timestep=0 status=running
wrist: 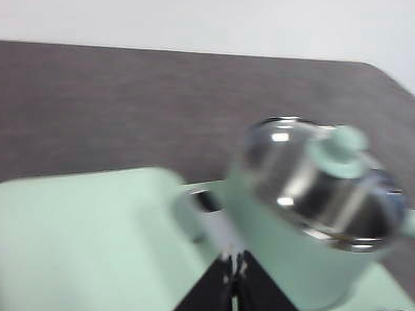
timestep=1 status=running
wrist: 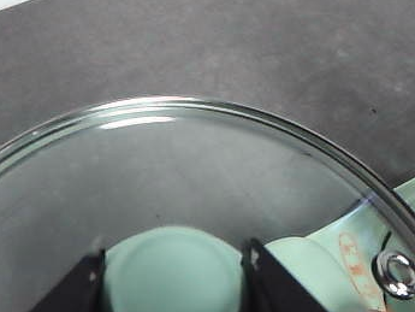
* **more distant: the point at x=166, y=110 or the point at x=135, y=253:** point at x=166, y=110
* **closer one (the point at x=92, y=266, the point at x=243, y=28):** point at x=92, y=266
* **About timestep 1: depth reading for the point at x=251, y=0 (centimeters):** 58.1
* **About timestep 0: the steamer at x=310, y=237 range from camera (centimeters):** 34.6
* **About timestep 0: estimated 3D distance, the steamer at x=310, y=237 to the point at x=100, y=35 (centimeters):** 53.9
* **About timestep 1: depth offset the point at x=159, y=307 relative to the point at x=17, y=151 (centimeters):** -6.0
